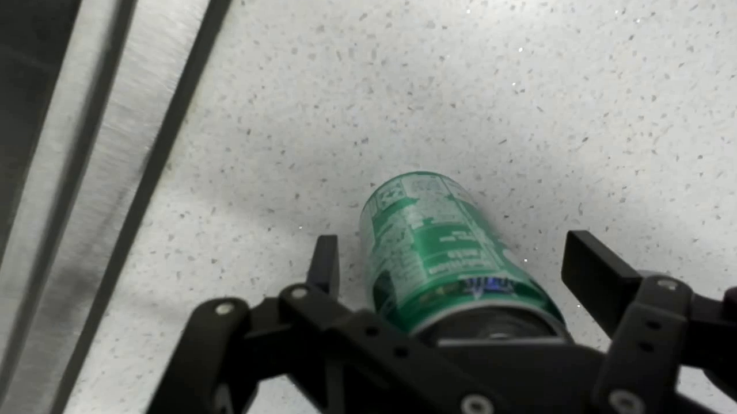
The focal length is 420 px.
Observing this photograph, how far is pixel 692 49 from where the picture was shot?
0.614 ft

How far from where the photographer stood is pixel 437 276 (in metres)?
0.118

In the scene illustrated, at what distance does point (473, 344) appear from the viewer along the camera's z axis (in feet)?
0.313

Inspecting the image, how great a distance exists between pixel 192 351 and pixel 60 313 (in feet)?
0.546

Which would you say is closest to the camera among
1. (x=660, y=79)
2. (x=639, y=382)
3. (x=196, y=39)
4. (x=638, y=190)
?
(x=639, y=382)

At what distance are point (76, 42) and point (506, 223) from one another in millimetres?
205

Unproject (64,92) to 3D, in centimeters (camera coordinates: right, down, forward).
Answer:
(-12.7, -4.6, 17.4)

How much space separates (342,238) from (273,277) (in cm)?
4.1

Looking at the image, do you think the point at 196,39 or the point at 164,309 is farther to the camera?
the point at 164,309

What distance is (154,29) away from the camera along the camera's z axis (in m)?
0.165

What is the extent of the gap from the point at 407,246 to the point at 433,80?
8.3cm

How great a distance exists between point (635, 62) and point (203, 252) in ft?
0.718

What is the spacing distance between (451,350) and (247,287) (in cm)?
14.6

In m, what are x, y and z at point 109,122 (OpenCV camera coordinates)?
(-0.110, -0.034, 0.176)

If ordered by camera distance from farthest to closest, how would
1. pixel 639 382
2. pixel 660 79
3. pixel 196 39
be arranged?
pixel 660 79, pixel 196 39, pixel 639 382

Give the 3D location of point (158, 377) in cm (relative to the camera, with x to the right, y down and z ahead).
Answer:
(-11.8, 9.7, 23.1)

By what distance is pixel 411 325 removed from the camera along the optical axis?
11.3cm

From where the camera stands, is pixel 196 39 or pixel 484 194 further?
pixel 484 194

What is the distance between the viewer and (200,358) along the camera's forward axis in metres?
0.089

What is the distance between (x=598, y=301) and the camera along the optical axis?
13.7cm

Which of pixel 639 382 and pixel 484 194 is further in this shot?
pixel 484 194

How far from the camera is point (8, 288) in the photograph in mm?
205

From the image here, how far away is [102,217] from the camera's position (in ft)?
0.628
